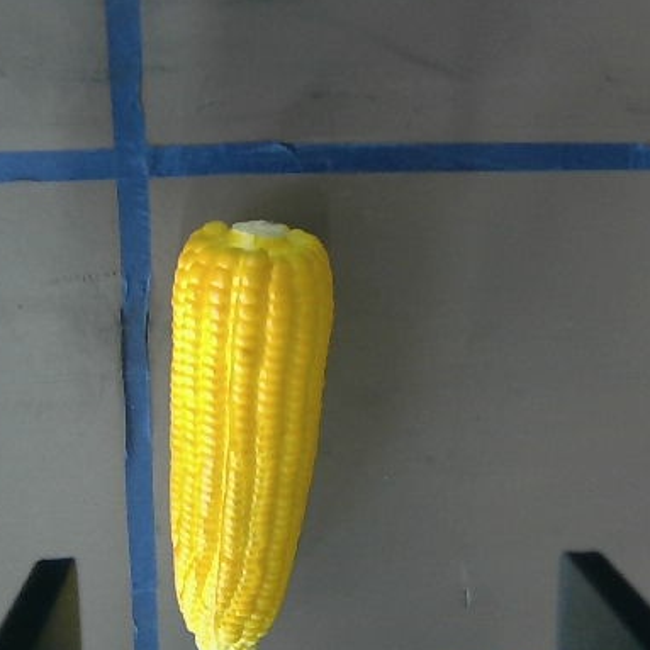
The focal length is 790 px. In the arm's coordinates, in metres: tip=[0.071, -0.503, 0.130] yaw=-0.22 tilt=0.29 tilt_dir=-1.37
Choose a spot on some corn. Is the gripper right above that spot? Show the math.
Corn: pixel (252, 306)
Where the gripper would land: (259, 385)
Error right in the image ~ -0.003 m
Error up in the image ~ 0.026 m
Image right, in the arm's axes = (cos(yaw), sin(yaw)) = (cos(-0.22), sin(-0.22)) = (0.976, -0.218)
Image up, in the arm's axes = (-sin(yaw), cos(yaw)) = (0.218, 0.976)
Move = error right * image right + error up * image up = -0.003 * (0.976, -0.218) + 0.026 * (0.218, 0.976) = (0.003, 0.026) m
New position = tip + move = (0.071, -0.503) + (0.003, 0.026) = (0.074, -0.477) m
Length of the move = sqrt(0.003**2 + 0.026**2) = 0.026 m
Lined up (within 0.02 m)? 0.026 >= 0.02, so no
